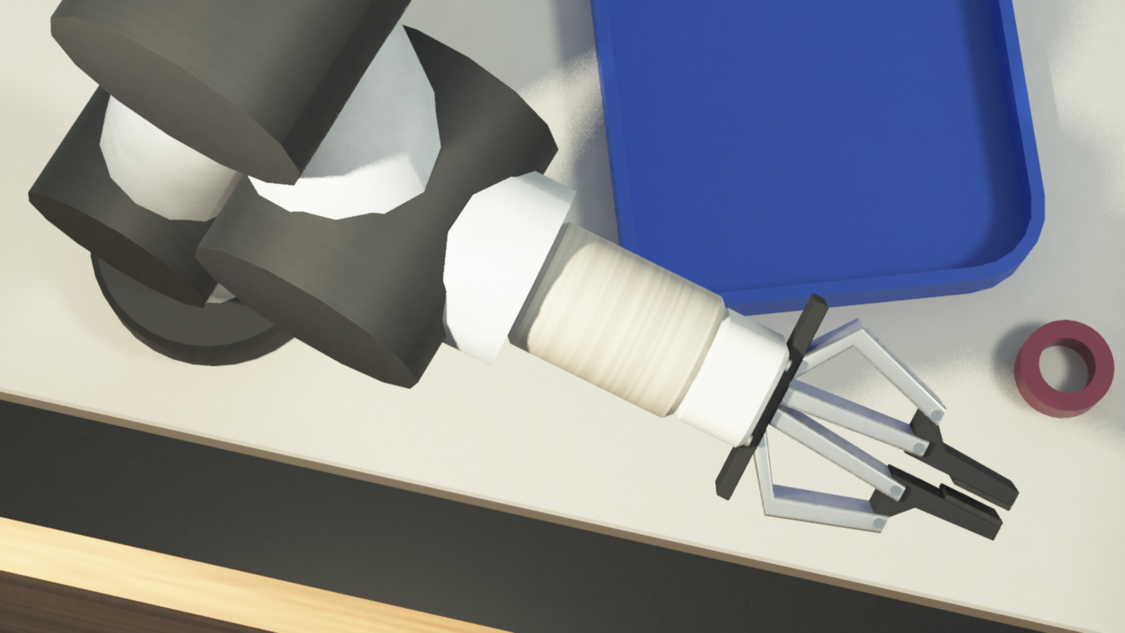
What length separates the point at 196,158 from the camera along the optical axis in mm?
984

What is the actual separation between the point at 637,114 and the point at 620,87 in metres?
0.019

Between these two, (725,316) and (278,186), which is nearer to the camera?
(278,186)

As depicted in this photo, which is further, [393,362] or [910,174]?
[910,174]

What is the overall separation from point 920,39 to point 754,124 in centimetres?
11.2

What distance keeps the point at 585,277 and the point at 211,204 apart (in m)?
0.244

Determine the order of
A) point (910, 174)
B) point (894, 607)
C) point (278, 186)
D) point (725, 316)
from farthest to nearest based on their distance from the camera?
point (894, 607) > point (910, 174) > point (725, 316) > point (278, 186)

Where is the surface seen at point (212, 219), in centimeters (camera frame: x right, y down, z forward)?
(-17.1, -4.7, 114.8)

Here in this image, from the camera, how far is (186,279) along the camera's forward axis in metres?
1.144

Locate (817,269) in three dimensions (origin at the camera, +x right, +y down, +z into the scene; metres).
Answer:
(0.146, -0.027, 1.350)

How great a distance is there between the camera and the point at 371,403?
1.329 meters

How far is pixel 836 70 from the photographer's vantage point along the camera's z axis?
138.1 cm

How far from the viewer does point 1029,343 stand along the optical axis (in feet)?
4.343

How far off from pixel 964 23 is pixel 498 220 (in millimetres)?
559

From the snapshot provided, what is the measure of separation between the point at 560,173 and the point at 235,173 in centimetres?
37.0

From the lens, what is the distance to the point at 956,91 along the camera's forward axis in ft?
4.524

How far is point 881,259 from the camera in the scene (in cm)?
135.2

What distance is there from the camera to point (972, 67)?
1.383 metres

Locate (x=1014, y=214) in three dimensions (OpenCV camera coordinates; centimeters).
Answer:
(26.1, -5.9, 136.0)

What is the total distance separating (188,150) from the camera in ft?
3.200

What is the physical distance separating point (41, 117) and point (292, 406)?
9.00 inches

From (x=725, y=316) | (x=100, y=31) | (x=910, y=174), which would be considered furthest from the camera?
(x=910, y=174)

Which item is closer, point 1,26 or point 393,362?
point 393,362
